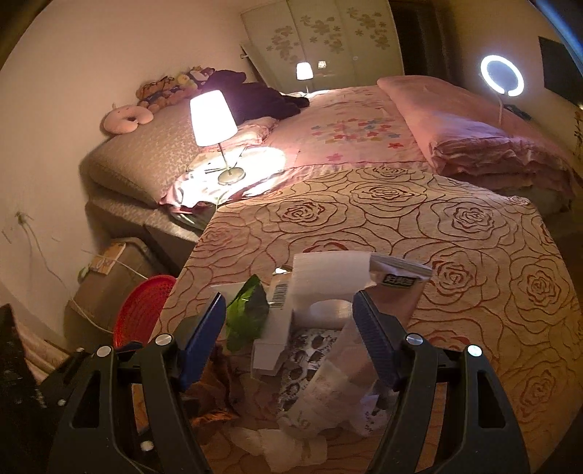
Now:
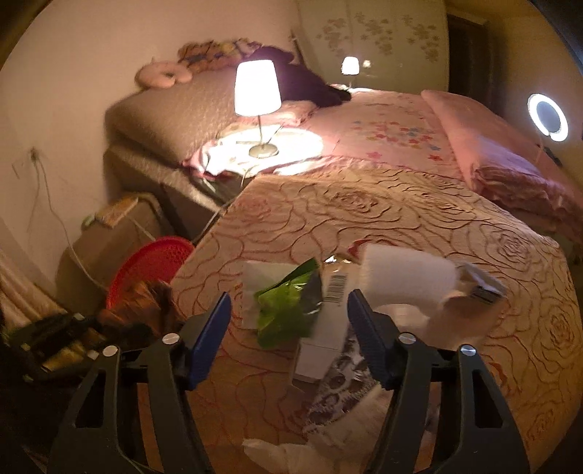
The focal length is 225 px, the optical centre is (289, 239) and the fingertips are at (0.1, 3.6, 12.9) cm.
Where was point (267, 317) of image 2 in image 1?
[228, 327]
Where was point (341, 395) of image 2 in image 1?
[301, 384]
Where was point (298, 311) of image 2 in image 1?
[247, 319]
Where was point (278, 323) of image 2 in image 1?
[234, 331]
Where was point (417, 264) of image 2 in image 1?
[337, 264]
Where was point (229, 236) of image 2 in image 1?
[200, 266]
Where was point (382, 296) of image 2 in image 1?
[305, 297]
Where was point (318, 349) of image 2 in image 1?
[267, 346]
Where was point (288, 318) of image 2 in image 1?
[240, 326]
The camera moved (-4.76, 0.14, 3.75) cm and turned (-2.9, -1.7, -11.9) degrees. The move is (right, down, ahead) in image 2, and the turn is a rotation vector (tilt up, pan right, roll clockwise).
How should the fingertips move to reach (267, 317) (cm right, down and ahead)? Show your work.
In image 1: (228, 327)
Lens distortion: too large to triangulate
Depth by eye ≈ 15.3 cm
Right of the camera ≈ -1.5 cm
Down from the camera ≈ 5.5 cm
From the fingertips = (right, down, depth) - fingertips = (-1.5, 5.5, 15.3) - (0.1, 3.6, 12.9) = (-1.6, 1.9, 2.4) cm
Between the fingers? no
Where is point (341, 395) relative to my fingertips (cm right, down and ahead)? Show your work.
In image 1: (301, 384)
Lens distortion: too large to triangulate
Depth by eye ≈ 13.2 cm
Right of the camera ≈ 3.8 cm
Down from the camera ≈ 11.4 cm
From the fingertips = (right, down, depth) - fingertips = (3.8, 11.4, 13.2) - (0.1, 3.6, 12.9) = (3.7, 7.8, 0.3) cm
Between the fingers? no
